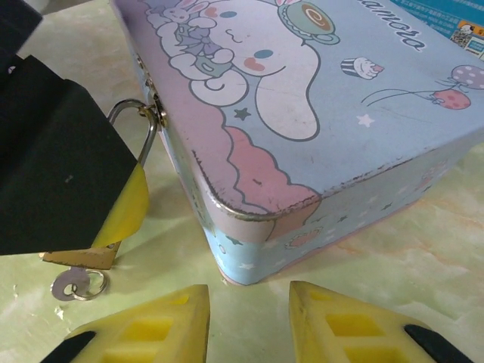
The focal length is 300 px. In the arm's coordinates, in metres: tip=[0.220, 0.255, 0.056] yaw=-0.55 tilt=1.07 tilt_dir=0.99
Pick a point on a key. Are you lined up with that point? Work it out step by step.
Key: at (74, 286)
Spot straight below the gripper: (245, 326)
Gap right in the picture ~ -0.080 m
Gap up in the picture ~ 0.017 m
Picture right, in the arm's axes = (cos(yaw), sin(yaw)) = (cos(-0.55), sin(-0.55)) = (0.853, -0.523)
Picture up, in the arm's axes = (-sin(yaw), cos(yaw)) = (0.523, 0.853)
Move = gap right * picture right + gap up * picture up = -0.080 * (0.853, -0.523) + 0.017 * (0.523, 0.853) = (-0.059, 0.056) m
New position = tip + move = (0.220, 0.255) + (-0.059, 0.056) = (0.161, 0.311) m
Length of the move = sqrt((-0.059)**2 + 0.056**2) = 0.081 m
Lined up (within 0.02 m)? 0.081 >= 0.02, so no
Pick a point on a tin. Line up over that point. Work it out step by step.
Tin: at (317, 113)
Spot straight below the gripper: (245, 326)
Gap right in the picture ~ 0.022 m
Gap up in the picture ~ 0.049 m
Picture right, in the arm's axes = (cos(yaw), sin(yaw)) = (cos(-0.55), sin(-0.55)) = (0.853, -0.523)
Picture up, in the arm's axes = (-sin(yaw), cos(yaw)) = (0.523, 0.853)
Move = gap right * picture right + gap up * picture up = 0.022 * (0.853, -0.523) + 0.049 * (0.523, 0.853) = (0.044, 0.030) m
New position = tip + move = (0.220, 0.255) + (0.044, 0.030) = (0.264, 0.285) m
Length of the move = sqrt(0.044**2 + 0.030**2) = 0.053 m
Lined up before moving (within 0.02 m)? 0.053 >= 0.02, so no
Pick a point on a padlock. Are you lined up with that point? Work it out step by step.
Padlock: at (79, 258)
Spot straight below the gripper: (245, 326)
Gap right in the picture ~ -0.072 m
Gap up in the picture ~ 0.024 m
Picture right, in the arm's axes = (cos(yaw), sin(yaw)) = (cos(-0.55), sin(-0.55)) = (0.853, -0.523)
Picture up, in the arm's axes = (-sin(yaw), cos(yaw)) = (0.523, 0.853)
Move = gap right * picture right + gap up * picture up = -0.072 * (0.853, -0.523) + 0.024 * (0.523, 0.853) = (-0.049, 0.058) m
New position = tip + move = (0.220, 0.255) + (-0.049, 0.058) = (0.171, 0.313) m
Length of the move = sqrt((-0.049)**2 + 0.058**2) = 0.076 m
Lined up (within 0.02 m)? 0.076 >= 0.02, so no
